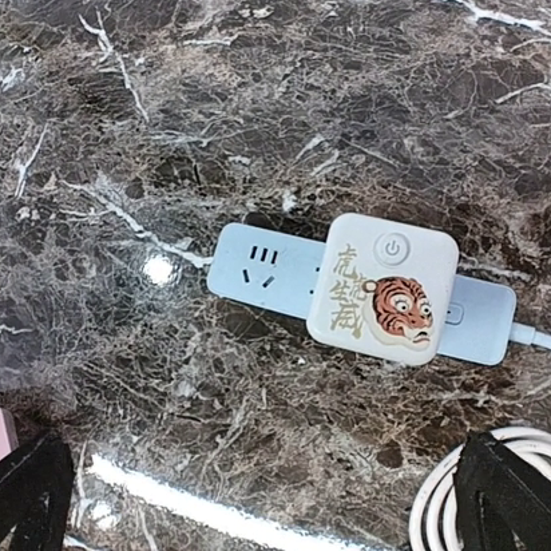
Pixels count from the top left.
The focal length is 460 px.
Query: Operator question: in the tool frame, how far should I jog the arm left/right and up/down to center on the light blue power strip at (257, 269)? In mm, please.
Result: 5 mm to the left; 44 mm down.
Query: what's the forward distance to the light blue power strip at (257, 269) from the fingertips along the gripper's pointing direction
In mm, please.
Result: 163 mm.
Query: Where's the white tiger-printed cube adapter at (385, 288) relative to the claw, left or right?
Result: Right.
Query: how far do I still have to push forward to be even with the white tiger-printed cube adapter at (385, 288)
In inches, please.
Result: 3.6 in.
